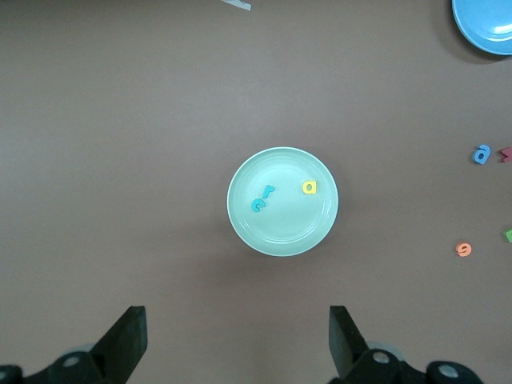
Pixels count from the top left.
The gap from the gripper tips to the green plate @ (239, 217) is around 16 inches.
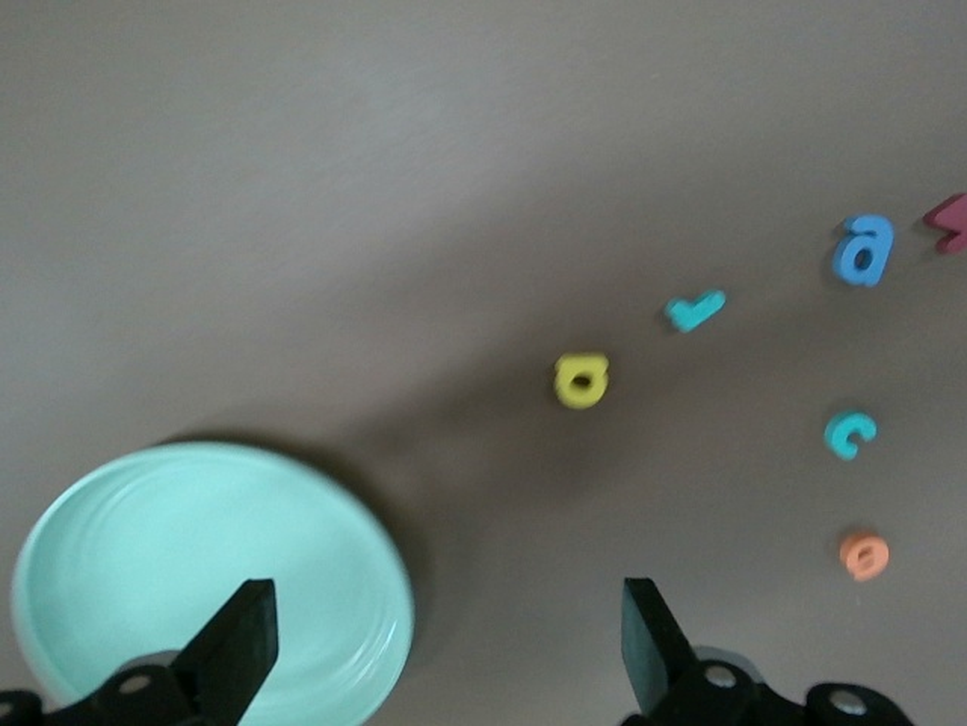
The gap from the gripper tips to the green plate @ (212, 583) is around 8 inches.
